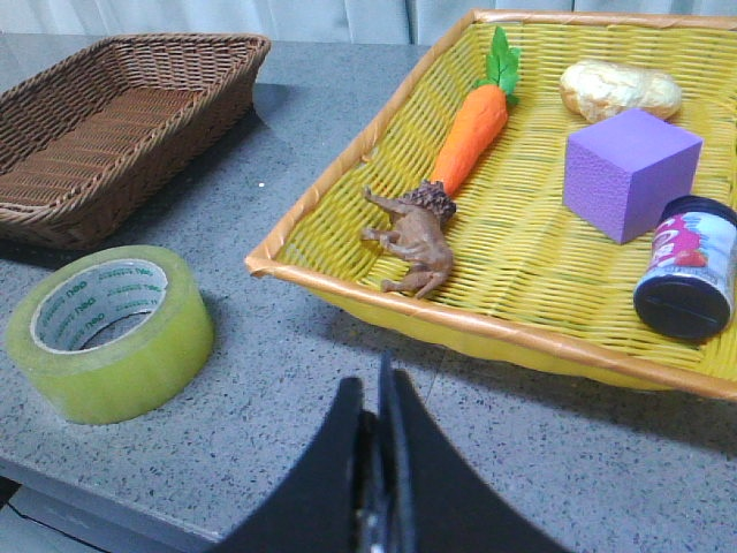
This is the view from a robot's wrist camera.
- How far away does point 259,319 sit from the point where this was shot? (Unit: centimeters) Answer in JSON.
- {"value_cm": 39}
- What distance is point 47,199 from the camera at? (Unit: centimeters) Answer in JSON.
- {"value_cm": 53}
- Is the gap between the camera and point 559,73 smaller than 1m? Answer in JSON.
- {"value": true}
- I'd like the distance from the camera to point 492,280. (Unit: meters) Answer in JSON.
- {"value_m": 0.38}
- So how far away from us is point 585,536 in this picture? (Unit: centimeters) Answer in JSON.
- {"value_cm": 26}
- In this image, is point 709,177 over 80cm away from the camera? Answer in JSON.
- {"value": false}
